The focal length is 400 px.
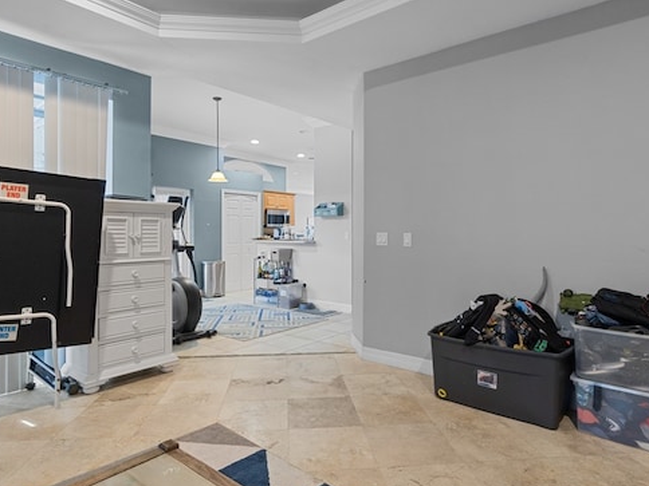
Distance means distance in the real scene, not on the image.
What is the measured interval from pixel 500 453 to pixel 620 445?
670 mm

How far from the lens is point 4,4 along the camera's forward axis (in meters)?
2.62

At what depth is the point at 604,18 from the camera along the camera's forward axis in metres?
2.43

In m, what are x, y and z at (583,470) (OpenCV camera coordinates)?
(1.23, 1.08, 1.85)

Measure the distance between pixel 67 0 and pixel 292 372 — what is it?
2.98 m

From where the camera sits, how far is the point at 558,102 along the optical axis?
8.49ft

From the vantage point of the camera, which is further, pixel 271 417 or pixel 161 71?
pixel 161 71

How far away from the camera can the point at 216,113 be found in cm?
586

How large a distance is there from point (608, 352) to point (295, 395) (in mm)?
1903

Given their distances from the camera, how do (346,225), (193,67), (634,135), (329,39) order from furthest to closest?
(346,225), (193,67), (329,39), (634,135)

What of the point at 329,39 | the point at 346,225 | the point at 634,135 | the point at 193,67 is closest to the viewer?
the point at 634,135

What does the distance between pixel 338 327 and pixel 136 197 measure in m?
2.63

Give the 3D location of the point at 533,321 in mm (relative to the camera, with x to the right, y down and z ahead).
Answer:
(1261, 479, 2383)

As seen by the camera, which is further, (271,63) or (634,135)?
(271,63)

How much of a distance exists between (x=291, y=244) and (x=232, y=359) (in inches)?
119

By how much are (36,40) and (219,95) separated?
2.20m

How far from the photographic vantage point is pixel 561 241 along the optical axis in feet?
8.45

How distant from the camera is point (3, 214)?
2.21 meters

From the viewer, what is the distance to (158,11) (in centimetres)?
311

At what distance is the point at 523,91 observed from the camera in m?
2.72

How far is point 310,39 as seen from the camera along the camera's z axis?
3007 mm

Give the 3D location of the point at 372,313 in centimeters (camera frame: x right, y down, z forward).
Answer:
(42, 63, 351)

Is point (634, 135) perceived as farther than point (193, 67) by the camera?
No
